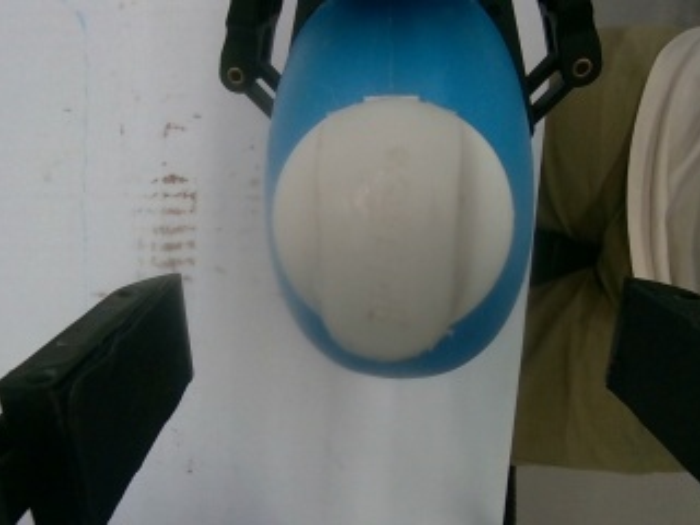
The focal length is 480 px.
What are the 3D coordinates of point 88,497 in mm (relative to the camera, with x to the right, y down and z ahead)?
(-36, 33, 65)

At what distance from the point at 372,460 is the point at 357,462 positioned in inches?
0.42

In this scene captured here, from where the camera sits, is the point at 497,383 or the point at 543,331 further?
the point at 543,331

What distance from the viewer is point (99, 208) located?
318mm

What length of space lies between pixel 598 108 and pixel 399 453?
0.308 meters

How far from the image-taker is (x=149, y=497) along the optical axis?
0.336 metres

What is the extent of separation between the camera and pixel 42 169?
0.317 metres

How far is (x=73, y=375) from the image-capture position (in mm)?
64

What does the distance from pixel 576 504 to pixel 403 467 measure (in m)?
0.702

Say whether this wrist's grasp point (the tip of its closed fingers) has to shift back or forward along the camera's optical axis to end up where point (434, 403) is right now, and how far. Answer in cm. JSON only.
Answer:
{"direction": "forward", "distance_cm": 20.7}

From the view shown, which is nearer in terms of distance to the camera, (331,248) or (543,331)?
(331,248)

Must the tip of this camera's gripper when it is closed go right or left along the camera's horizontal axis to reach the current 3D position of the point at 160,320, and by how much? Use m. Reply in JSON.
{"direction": "left", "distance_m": 0.044}

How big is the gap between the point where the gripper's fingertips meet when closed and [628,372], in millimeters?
51

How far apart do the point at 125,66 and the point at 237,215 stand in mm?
121

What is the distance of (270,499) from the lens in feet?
1.090

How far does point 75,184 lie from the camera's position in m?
0.317

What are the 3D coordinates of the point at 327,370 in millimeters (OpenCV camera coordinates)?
(-15, 73, 322)

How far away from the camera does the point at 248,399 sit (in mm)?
326

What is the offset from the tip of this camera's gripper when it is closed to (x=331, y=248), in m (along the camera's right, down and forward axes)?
(-0.013, -0.010, -0.025)

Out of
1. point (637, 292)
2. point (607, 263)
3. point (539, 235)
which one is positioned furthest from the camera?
point (539, 235)

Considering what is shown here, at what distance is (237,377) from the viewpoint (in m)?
0.325

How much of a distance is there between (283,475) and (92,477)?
28.9 centimetres

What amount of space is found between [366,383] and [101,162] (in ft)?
0.757

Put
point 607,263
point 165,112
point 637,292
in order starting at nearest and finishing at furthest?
point 637,292
point 165,112
point 607,263

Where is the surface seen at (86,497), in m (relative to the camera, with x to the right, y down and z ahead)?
(-0.036, 0.032, 0.065)

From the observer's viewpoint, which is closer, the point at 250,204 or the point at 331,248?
the point at 331,248

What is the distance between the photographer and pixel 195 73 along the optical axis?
0.307 metres
